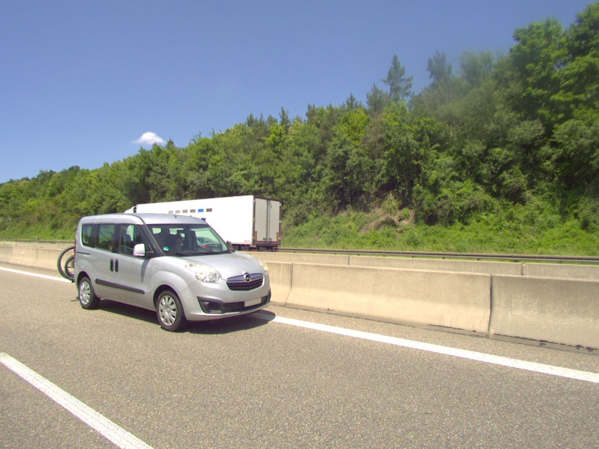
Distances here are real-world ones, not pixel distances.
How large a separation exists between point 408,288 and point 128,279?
4.49 meters

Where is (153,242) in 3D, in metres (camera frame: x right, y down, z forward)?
(-3.09, 0.37, 8.03)

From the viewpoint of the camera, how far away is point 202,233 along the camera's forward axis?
24.6 feet

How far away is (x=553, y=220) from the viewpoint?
2855 centimetres

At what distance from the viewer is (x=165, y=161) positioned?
208 feet

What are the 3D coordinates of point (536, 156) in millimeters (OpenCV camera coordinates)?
(18984, -5342, 32888)

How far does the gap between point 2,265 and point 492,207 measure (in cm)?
3312

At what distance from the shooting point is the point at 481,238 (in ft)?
95.6

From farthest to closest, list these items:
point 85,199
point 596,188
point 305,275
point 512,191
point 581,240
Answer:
point 85,199
point 512,191
point 596,188
point 581,240
point 305,275

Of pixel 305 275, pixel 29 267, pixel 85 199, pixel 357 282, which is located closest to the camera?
pixel 357 282

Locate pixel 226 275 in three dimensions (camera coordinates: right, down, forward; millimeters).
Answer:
(-1155, 778, 6064)

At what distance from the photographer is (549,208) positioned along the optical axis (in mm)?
29561

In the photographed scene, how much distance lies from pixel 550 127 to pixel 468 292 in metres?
32.8

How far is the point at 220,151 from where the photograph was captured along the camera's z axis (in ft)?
183

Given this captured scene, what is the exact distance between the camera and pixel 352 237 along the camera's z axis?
35885mm

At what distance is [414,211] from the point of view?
36.0 m

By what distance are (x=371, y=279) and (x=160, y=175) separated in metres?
61.4

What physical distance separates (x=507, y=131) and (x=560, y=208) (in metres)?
6.88

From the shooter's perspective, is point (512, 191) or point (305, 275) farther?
point (512, 191)

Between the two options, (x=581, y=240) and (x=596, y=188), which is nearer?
(x=581, y=240)

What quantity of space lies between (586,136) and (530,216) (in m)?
6.00

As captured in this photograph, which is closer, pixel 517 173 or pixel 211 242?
pixel 211 242

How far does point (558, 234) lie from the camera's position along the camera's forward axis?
27073 mm
